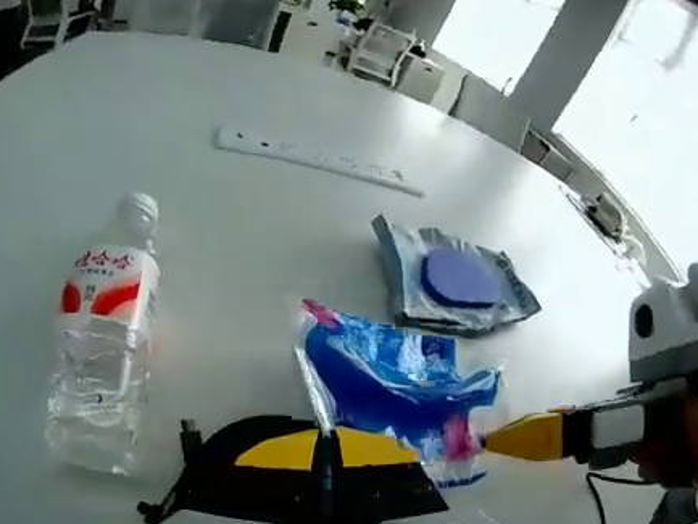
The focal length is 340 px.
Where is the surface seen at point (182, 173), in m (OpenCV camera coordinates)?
(-0.160, -0.089, 0.297)

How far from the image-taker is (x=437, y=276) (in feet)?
1.07

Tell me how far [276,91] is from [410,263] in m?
0.43

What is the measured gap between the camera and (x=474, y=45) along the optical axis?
3.09m

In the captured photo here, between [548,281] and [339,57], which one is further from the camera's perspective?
[339,57]

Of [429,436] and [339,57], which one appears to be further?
[339,57]

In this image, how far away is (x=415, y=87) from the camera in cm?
300.7

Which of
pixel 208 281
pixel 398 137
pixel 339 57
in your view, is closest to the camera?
pixel 208 281

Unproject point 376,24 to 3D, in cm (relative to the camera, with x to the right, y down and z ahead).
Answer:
(28.0, -213.3, 252.4)

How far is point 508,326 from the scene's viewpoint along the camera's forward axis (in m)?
0.35

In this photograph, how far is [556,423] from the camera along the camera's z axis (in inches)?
5.81

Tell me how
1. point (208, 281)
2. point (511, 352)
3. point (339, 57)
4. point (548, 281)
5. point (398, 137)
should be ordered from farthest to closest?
point (339, 57), point (398, 137), point (548, 281), point (511, 352), point (208, 281)

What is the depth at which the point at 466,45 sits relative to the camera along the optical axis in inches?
126.47

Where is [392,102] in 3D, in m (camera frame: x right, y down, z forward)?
(0.118, -0.419, 0.822)

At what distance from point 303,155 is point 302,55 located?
2777 millimetres

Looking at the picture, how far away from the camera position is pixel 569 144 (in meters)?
2.13

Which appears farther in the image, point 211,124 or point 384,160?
point 384,160

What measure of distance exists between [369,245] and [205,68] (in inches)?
19.53

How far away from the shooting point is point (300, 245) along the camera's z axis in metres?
0.29

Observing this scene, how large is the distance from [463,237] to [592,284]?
0.43m

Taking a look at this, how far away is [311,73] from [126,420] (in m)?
0.82

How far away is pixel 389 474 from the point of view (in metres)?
0.07

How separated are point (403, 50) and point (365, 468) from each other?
11.251 ft
